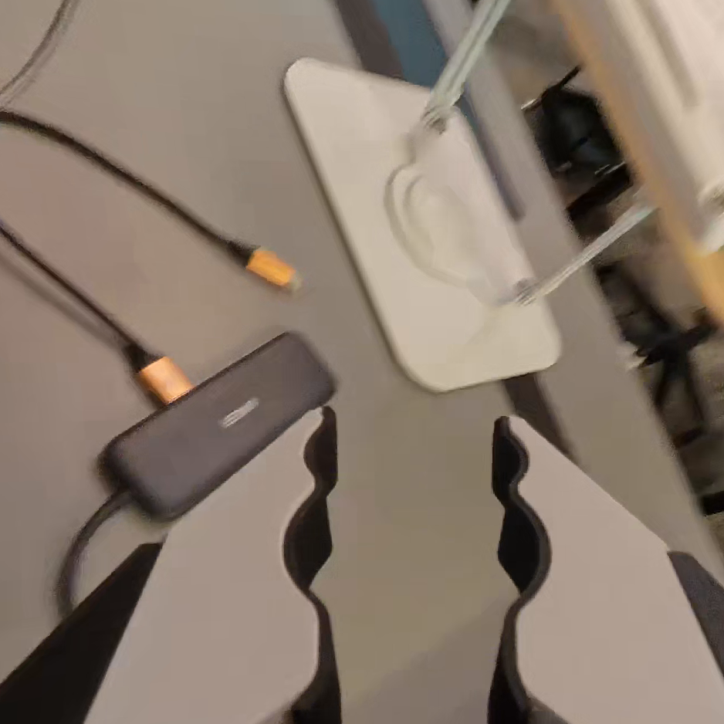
The camera depth at the dark grey hub at 220,421 is 28.5 cm.
The depth of the spot at pixel 458,529 is 34.3 cm.
A string stretched from the spot at pixel 587,55 to the dark grey hub at 220,421 would measure 24.0 cm.
The distance separating the spot at pixel 522,637 and the spot at pixel 442,580 is roughly 26.5 cm.
The camera sees the spot at pixel 522,637 at a depth of 7.2 cm.
The picture puts the spot at pixel 587,55 at a depth of 31.5 cm.
